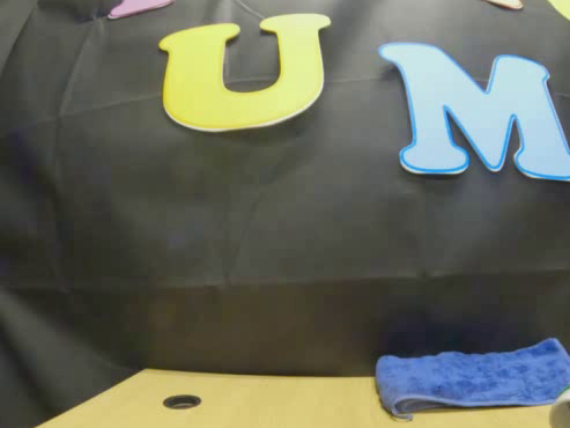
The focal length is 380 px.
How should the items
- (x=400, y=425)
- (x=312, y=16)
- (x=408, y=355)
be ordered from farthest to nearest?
(x=312, y=16), (x=408, y=355), (x=400, y=425)

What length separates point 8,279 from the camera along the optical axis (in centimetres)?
69.3

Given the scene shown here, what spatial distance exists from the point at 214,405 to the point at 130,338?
288 millimetres

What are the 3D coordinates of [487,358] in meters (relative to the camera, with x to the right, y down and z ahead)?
(0.415, 0.299, 0.600)

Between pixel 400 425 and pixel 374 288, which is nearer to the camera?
pixel 400 425

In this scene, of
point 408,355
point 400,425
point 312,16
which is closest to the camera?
point 400,425

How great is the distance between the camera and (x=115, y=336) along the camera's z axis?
0.68 meters

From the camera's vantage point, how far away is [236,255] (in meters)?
0.68

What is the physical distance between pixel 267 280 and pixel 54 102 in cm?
71.4

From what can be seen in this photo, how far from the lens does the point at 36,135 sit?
732 millimetres

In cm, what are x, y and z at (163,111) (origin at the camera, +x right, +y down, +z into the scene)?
(-24.5, -25.5, 71.8)

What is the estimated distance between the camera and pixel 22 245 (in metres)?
0.70

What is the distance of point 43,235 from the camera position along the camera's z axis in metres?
0.71

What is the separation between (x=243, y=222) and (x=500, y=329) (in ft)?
1.88

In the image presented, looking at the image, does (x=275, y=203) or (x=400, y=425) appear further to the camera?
(x=275, y=203)

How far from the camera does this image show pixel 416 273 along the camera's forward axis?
2.138ft

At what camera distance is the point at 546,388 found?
42.4cm

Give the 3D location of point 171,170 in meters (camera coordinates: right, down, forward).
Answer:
(-0.221, -0.105, 0.703)

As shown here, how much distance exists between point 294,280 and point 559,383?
53.6 cm

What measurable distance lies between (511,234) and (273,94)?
56.4cm

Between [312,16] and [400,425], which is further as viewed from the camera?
[312,16]

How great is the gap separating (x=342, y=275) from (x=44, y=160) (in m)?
0.73

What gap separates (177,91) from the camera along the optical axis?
724mm
